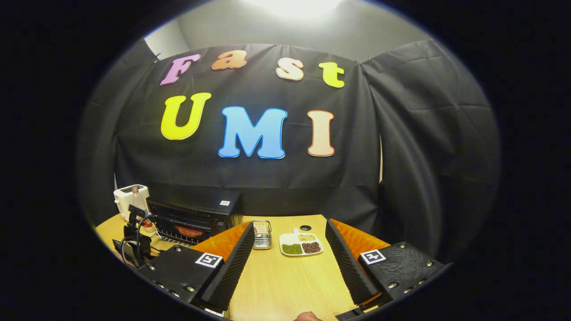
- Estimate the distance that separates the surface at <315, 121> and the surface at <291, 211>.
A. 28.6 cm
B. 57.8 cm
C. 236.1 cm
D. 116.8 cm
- B. 57.8 cm
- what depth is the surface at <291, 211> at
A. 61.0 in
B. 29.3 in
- B. 29.3 in
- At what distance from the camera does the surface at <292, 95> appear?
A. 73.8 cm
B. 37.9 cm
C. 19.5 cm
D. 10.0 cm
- A. 73.8 cm
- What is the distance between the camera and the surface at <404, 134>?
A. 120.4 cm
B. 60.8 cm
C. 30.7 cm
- B. 60.8 cm
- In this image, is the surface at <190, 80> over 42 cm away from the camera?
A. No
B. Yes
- B. Yes
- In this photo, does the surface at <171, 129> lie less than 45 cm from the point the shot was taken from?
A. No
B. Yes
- A. No
